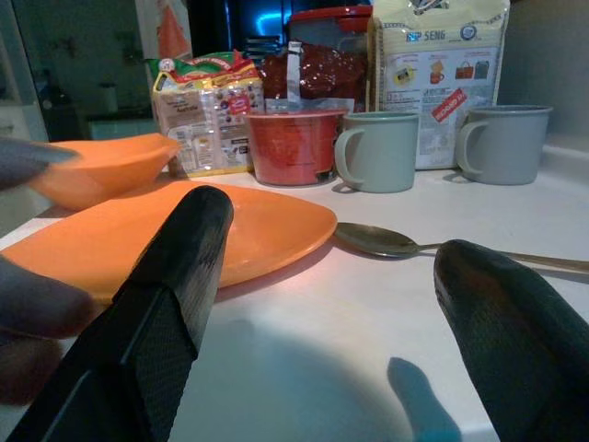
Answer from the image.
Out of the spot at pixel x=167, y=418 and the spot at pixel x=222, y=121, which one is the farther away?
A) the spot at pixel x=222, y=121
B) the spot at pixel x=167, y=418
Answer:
A) the spot at pixel x=222, y=121
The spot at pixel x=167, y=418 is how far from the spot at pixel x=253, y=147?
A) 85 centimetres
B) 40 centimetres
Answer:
B) 40 centimetres
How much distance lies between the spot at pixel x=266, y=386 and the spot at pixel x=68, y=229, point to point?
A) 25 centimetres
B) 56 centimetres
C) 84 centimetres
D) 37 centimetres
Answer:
A) 25 centimetres
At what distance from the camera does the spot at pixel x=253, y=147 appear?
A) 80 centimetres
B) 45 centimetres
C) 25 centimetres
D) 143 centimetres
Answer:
B) 45 centimetres
